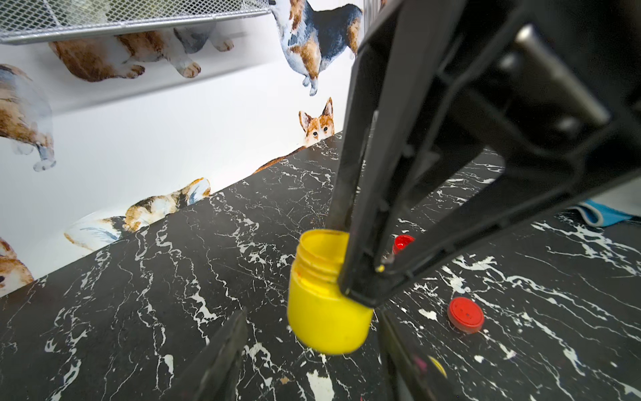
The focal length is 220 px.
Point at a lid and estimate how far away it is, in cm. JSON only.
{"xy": [466, 316], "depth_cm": 24.6}
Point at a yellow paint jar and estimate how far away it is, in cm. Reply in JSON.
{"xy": [330, 320], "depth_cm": 8.0}
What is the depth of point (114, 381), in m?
0.252
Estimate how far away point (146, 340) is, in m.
0.286
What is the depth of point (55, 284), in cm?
38.9
